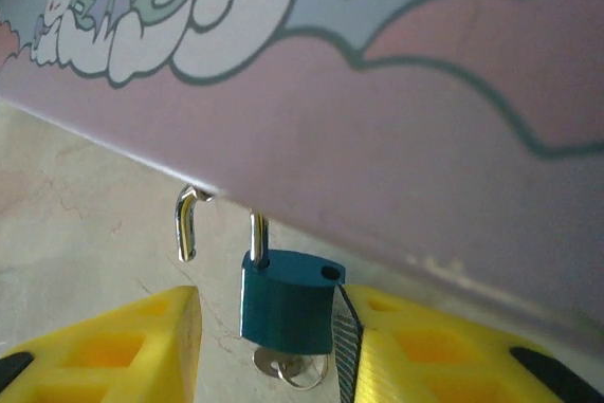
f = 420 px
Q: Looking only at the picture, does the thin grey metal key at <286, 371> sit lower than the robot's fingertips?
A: Yes.
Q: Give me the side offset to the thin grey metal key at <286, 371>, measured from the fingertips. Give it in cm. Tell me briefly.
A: Maybe 0.6 cm to the right.
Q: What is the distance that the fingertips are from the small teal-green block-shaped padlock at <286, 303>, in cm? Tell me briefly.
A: roughly 0.7 cm
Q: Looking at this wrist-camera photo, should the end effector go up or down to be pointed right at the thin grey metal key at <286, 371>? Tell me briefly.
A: In the picture, down.
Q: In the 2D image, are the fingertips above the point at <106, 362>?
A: Yes.
